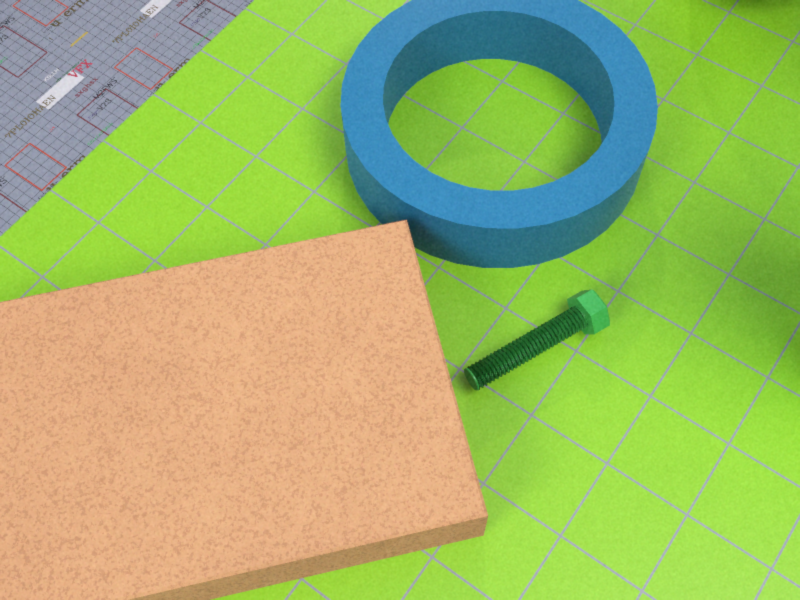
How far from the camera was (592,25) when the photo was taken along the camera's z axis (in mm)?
324

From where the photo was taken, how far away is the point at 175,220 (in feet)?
1.044

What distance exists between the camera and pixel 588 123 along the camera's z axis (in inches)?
13.15

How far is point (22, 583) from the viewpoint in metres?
0.240

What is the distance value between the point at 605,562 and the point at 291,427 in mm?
95

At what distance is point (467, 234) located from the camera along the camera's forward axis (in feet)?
0.955

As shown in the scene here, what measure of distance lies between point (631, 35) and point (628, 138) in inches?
2.85

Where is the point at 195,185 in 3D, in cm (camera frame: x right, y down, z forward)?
(-7.1, -3.9, 32.5)

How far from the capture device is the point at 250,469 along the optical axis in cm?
25.3

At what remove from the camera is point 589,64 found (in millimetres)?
324

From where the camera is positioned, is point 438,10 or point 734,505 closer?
point 734,505

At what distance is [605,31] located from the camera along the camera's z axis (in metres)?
0.322

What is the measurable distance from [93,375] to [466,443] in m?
0.107

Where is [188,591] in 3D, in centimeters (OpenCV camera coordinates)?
(-5.5, 7.6, 24.5)

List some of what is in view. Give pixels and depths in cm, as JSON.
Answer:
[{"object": "bolt", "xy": [542, 338], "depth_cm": 28.4}]

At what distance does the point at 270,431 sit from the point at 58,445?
0.058 meters

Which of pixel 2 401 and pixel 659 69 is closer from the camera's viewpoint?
pixel 2 401

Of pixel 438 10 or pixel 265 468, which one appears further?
pixel 438 10
